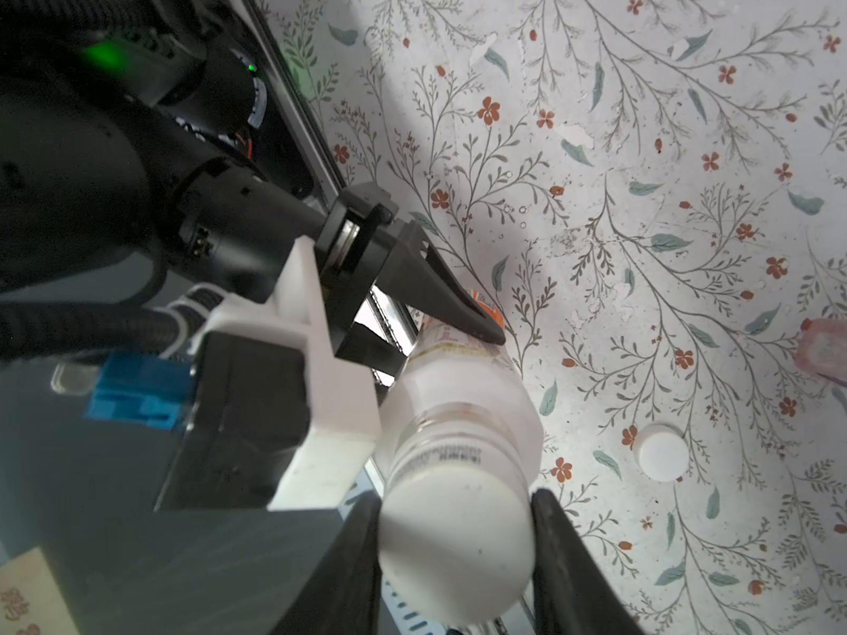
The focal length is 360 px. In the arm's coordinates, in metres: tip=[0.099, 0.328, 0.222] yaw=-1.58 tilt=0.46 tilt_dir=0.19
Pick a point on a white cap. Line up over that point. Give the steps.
White cap: at (448, 527)
Where the gripper would land: (458, 513)
Gap right in the picture ≈ -0.001 m
Gap up in the picture ≈ 0.001 m
Picture right, in the arm's axes = (cos(yaw), sin(yaw)) = (cos(-1.58), sin(-1.58)) = (-0.009, -1.000)
Picture up, in the arm's axes = (-sin(yaw), cos(yaw)) = (1.000, -0.009)
Move = gap right × picture right + gap up × picture up = -0.001 × (-0.009, -1.000) + 0.001 × (1.000, -0.009) = (0.001, 0.001) m
New position = tip + move = (0.099, 0.328) + (0.001, 0.001) = (0.100, 0.329) m
Length of the move = √(0.001² + 0.001²) = 0.001 m
Lined up to begin with (within 0.02 m)? 0.001 < 0.02, so yes
